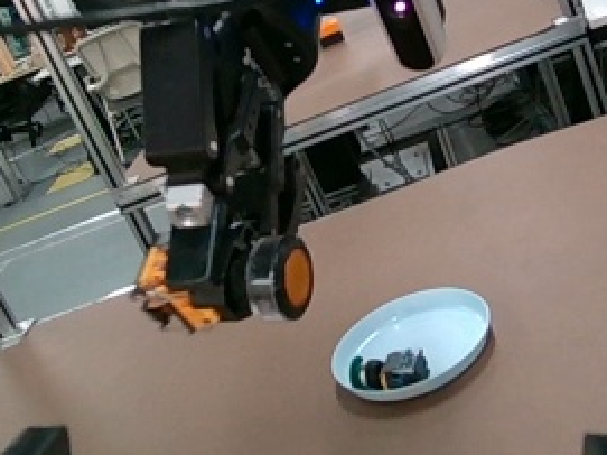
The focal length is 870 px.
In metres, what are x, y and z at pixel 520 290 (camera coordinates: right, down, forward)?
(0.253, 0.073, 1.002)

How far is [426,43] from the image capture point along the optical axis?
457 mm

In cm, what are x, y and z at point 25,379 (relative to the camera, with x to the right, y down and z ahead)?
(-40.6, 22.1, 135.7)

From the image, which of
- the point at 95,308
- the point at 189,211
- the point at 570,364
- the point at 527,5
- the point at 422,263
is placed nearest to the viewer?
the point at 189,211

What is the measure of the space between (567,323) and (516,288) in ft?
0.38

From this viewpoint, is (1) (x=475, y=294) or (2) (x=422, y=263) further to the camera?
(2) (x=422, y=263)

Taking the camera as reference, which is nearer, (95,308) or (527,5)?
(95,308)

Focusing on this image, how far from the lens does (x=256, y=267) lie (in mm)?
457

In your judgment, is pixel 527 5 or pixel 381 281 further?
pixel 527 5

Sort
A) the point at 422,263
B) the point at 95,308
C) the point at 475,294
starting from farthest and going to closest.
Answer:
the point at 95,308
the point at 422,263
the point at 475,294

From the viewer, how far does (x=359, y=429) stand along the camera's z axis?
0.90 metres

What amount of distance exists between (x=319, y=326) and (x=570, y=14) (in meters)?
1.21

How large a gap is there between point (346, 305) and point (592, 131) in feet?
1.65

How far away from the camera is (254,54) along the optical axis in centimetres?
46.9

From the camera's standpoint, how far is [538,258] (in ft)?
3.44

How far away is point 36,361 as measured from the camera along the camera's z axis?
4.602 feet

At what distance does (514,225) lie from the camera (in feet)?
3.78

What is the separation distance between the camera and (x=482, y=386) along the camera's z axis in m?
0.88

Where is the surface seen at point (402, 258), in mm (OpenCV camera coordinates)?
(137, 42, 1201)

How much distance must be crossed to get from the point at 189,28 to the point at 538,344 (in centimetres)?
59.5

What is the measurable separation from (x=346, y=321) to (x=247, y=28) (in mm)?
692

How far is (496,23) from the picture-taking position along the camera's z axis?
2210 millimetres

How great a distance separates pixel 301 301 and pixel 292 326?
69.8 cm
